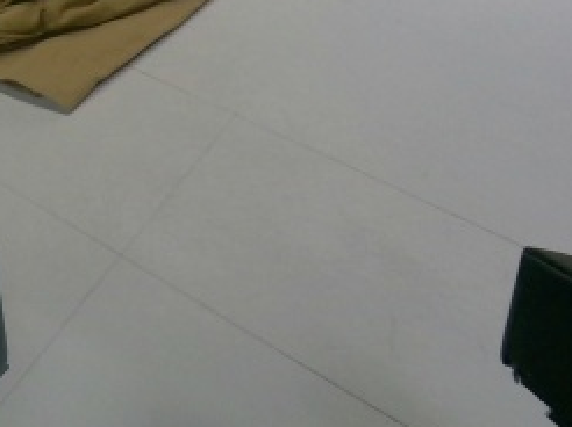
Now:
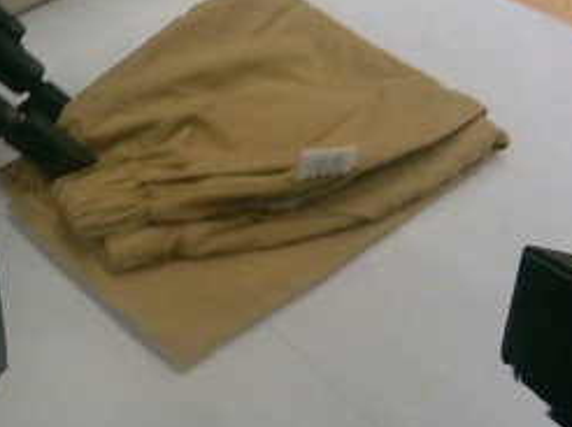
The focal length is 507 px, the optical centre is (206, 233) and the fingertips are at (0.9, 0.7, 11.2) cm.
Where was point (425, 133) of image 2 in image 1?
out of view
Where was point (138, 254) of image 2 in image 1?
[10, 28]
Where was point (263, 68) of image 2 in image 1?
out of view
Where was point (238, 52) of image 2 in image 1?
out of view
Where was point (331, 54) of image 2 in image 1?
out of view
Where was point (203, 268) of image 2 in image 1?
[70, 37]
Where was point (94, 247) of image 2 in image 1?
out of view
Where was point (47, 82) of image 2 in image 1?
out of view
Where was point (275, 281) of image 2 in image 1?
[133, 36]
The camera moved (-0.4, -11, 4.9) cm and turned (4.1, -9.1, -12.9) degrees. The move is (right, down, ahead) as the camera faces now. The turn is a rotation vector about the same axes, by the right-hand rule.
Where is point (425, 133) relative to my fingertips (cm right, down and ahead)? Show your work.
In image 1: out of view, so can't triangulate
Depth ≈ 25.0 cm
Right of the camera = (x - centre x) * depth / focal length = (425 - 206) * 25.0 / 507 = 10.8 cm
Down from the camera = (y - centre y) * depth / focal length = (133 - 233) * 25.0 / 507 = -4.9 cm
From the fingertips = (right, down, depth) - fingertips = (10.8, -4.9, 25.0) - (0.9, 0.7, 11.2) = (9.9, -5.6, 13.8) cm
Would the fingertips close on that exact spot? no
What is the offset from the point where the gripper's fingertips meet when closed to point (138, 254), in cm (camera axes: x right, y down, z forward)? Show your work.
In image 1: (10, 28)
Lens distortion: small
With the camera's turn undone = (10, 28) rotated by (-4.1, 9.1, 12.9) degrees = (144, 49)
Disparity in y = 49 - 254 = -205 px
Pixels from centre = 49 - 233 = -184 px
Depth = (focal length * move down - pixels from centre * move ahead) / disparity = (507 * (-11) - (-184) * 4.9) / (-205) = (-5577 - (-901.6)) / (-205) = -4675.4 / (-205) = 22.8 cm
Right of the camera = (x - centre x) * depth / focal length = (138 - 206) * 22.8 / 507 = -3.1 cm
Down from the camera = (y - centre y) * depth / focal length = (254 - 233) * 22.8 / 507 = 0.9 cm
From the fingertips = (right, down, depth) - fingertips = (-3.1, 0.9, 22.8) - (0.9, 0.7, 11.2) = (-4.0, 0.2, 11.6) cm
Would the fingertips close on that exact spot? no
